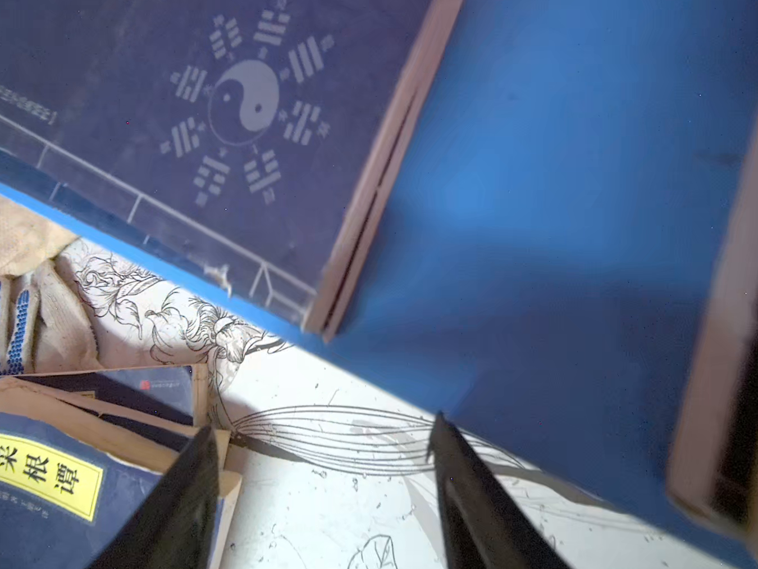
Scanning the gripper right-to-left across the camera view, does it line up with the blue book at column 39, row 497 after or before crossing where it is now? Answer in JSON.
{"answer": "after"}
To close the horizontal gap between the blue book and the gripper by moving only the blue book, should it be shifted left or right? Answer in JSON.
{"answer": "right"}
